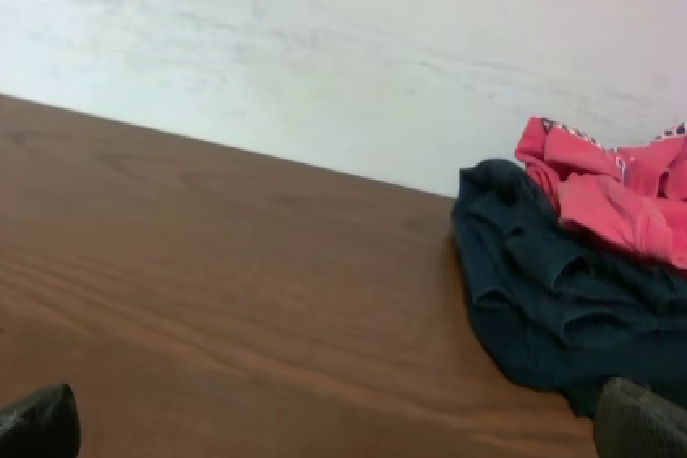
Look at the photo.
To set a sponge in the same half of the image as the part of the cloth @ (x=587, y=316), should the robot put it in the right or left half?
right
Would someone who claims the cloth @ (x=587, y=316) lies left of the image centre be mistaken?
yes
